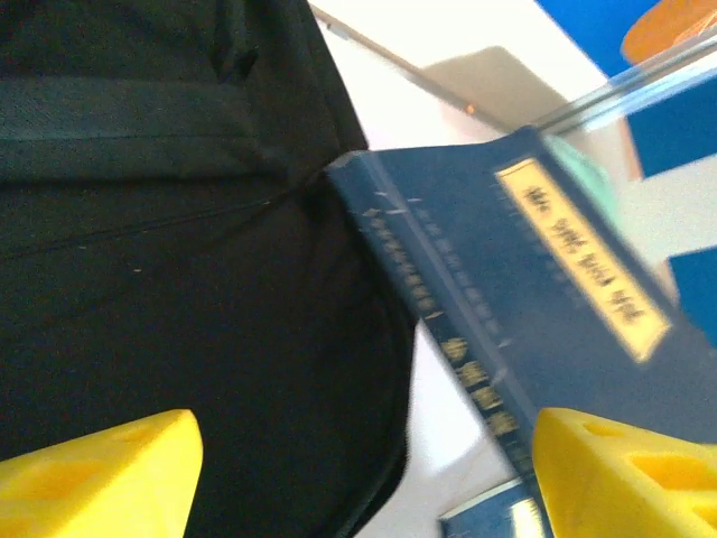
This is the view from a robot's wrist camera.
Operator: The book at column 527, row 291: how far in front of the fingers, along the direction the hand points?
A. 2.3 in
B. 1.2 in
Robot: A
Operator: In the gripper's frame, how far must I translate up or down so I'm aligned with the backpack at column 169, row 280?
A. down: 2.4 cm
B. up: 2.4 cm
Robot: A
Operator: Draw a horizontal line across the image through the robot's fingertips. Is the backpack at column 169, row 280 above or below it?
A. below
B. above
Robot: B
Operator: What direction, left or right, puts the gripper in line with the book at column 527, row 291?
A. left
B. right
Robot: B
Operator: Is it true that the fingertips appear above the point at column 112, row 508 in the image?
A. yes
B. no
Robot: A
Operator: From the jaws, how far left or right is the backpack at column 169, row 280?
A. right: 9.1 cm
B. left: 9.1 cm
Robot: B
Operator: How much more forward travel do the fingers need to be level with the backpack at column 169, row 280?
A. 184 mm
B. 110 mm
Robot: B
